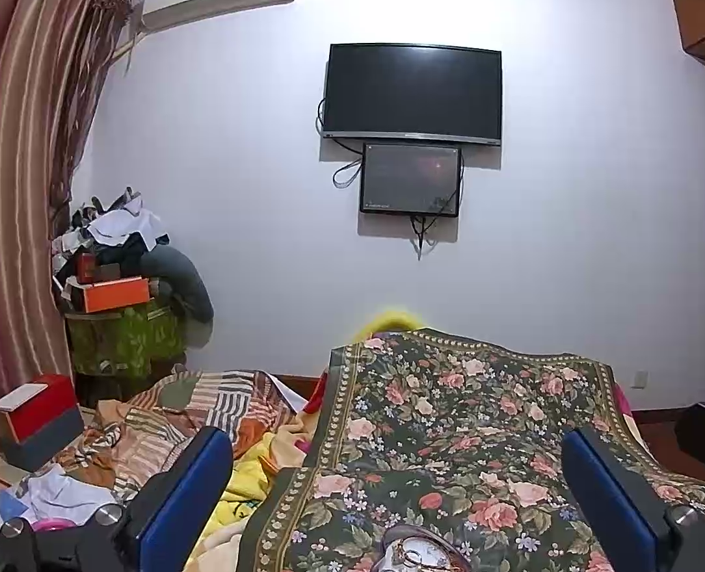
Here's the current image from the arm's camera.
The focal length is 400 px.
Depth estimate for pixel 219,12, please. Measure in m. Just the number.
1.613
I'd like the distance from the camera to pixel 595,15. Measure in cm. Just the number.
135.4
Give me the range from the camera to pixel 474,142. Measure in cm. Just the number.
149.8
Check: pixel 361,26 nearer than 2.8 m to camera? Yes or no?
yes
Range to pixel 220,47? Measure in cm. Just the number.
164.1
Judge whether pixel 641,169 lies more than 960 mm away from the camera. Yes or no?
yes
